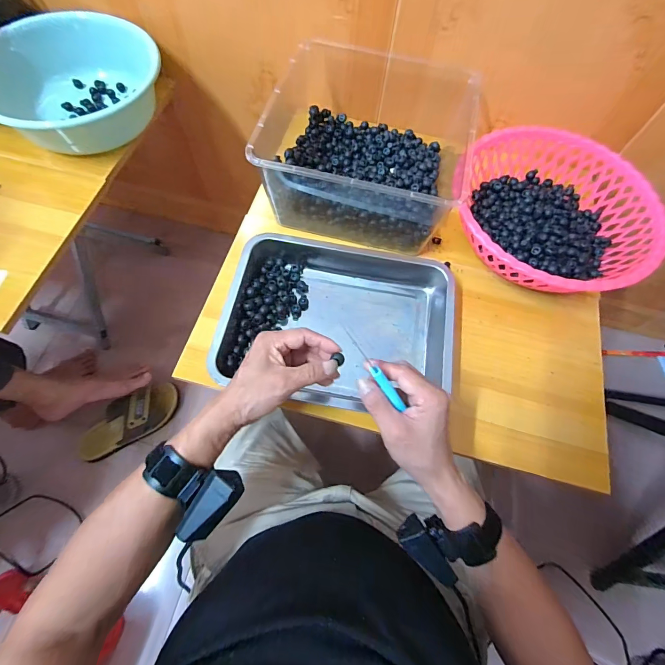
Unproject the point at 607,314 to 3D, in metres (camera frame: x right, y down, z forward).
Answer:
(0.918, -0.059, 1.189)

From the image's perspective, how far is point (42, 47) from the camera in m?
0.65

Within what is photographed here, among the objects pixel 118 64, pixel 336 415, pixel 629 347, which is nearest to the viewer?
pixel 336 415

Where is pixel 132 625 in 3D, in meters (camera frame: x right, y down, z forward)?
(-0.440, 0.645, 0.783)

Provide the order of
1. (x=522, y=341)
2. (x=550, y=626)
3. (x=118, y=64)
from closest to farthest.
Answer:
(x=550, y=626) → (x=522, y=341) → (x=118, y=64)

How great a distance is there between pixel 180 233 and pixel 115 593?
1.24m

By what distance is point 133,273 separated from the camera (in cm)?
126.0

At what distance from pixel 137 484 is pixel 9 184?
62.5 centimetres

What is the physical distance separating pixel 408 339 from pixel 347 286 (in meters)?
0.13

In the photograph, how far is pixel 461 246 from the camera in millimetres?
607

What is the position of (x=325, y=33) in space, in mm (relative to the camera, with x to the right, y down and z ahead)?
(-12, -506, 601)

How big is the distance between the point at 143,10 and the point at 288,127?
318mm

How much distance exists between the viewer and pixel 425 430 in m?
0.34

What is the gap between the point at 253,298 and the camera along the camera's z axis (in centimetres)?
51.4

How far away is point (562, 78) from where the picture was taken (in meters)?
0.58

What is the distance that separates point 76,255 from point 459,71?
2.958 feet

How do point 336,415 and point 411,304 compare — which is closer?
point 336,415

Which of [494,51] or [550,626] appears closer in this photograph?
[550,626]

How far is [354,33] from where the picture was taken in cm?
59.4

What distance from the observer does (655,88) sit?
55.1cm

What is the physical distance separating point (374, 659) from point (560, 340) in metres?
0.47

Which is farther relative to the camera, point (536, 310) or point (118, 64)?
point (118, 64)

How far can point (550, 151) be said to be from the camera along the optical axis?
0.60m
